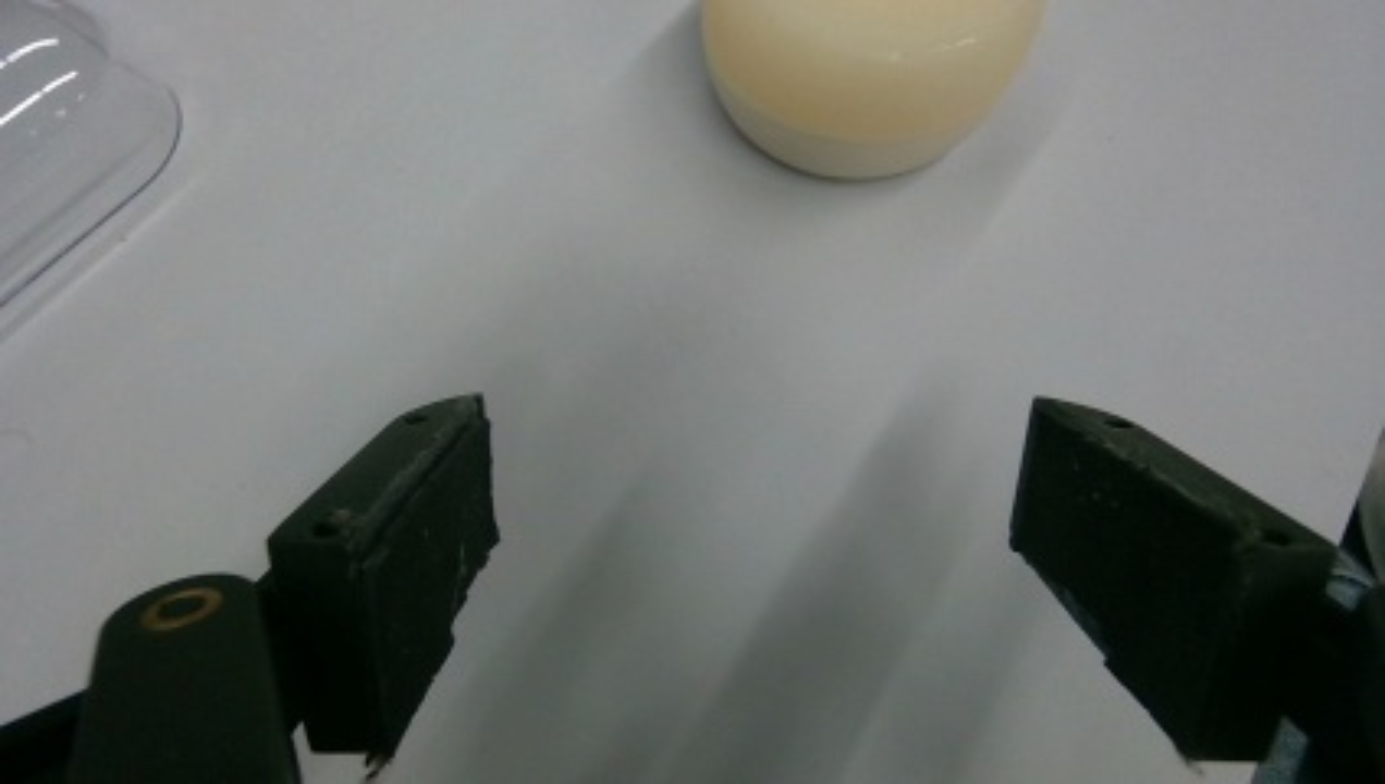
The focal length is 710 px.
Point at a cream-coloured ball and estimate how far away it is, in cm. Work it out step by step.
Location: (857, 83)
Endpoints: (716, 89), (1004, 89)
Size in pixels = 1004 - 716 = 288 px
Actual size ≈ 5.5 cm
Distance = focal length · actual size / size in pixels = 710 · 5.5 / 288 = 13.6 cm
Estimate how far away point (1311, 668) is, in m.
0.063
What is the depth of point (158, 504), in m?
0.136
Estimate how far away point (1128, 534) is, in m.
0.076
